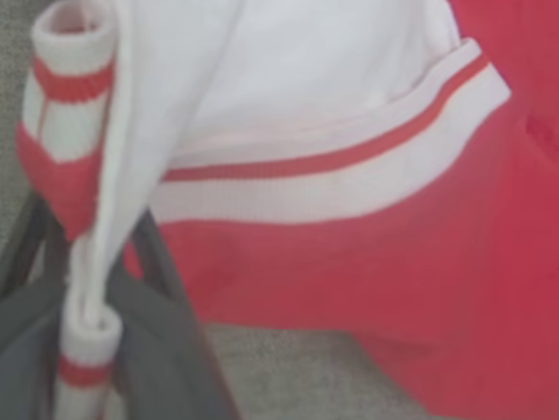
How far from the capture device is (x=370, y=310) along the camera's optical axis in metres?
0.150

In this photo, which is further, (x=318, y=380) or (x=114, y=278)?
(x=318, y=380)

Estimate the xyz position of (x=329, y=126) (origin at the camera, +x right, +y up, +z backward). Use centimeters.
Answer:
(0.9, 1.6, -12.9)

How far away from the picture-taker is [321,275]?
0.137 metres

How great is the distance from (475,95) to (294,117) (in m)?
0.061

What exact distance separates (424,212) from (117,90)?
0.273 ft

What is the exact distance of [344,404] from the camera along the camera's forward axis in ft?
0.570

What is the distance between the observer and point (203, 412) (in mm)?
69

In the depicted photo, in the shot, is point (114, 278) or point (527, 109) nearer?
point (114, 278)

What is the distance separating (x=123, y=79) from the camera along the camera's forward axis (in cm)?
7.6

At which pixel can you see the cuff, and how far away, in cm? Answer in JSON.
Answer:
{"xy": [76, 126], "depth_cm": 7.7}

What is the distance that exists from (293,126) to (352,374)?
7.7cm

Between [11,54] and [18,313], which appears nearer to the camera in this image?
[18,313]

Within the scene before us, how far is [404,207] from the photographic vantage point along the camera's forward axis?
138mm

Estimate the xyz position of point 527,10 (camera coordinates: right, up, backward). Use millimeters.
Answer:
(77, 65, -230)

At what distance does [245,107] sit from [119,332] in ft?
0.175

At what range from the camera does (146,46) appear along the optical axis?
0.079 meters

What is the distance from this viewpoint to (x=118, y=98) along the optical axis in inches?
3.00
